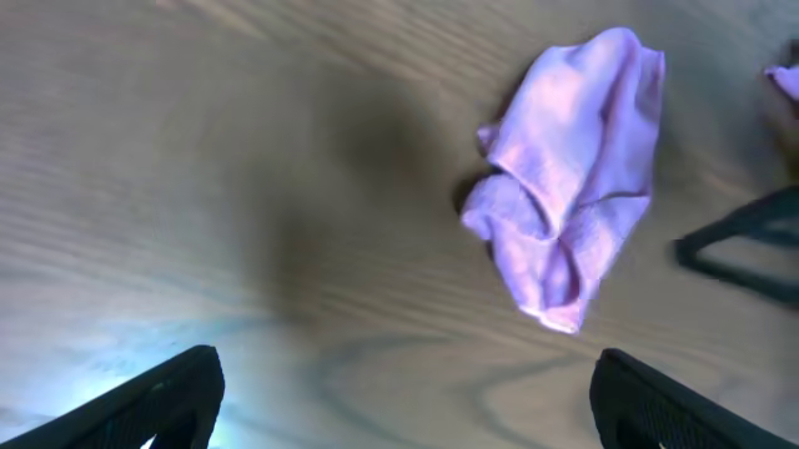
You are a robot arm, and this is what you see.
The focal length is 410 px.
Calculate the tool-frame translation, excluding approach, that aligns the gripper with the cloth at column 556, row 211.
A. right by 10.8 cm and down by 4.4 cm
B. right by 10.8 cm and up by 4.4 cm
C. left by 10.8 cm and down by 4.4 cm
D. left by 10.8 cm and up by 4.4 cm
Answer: A. right by 10.8 cm and down by 4.4 cm
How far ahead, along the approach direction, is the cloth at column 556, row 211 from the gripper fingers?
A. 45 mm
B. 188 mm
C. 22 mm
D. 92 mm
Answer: B. 188 mm
